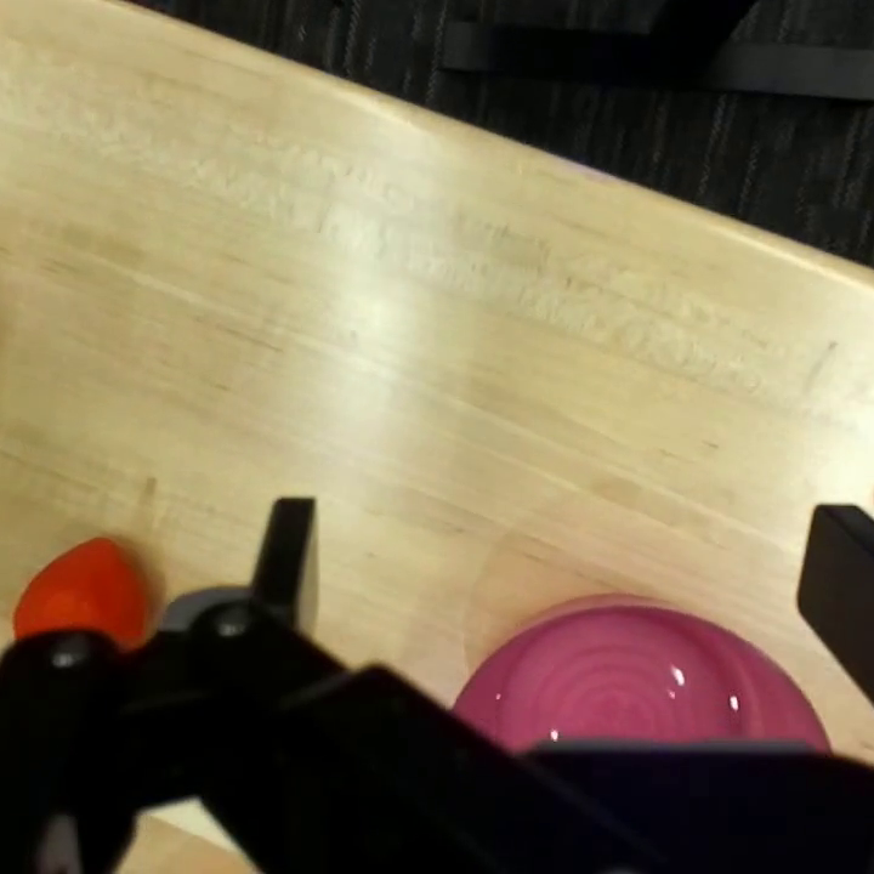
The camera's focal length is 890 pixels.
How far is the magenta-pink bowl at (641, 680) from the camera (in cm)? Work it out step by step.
Physical size ~ 10.7 cm
Edge pixels: (470, 677), (789, 676)
Size in pixels = sqrt((789 - 470)**2 + (677 - 676)**2) = 319 px
Depth = focal length * physical size / size in pixels = 890 * 10.7 / 319 = 29.9 cm
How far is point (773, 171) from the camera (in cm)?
114.2
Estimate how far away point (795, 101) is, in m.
1.125
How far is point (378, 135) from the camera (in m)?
0.306
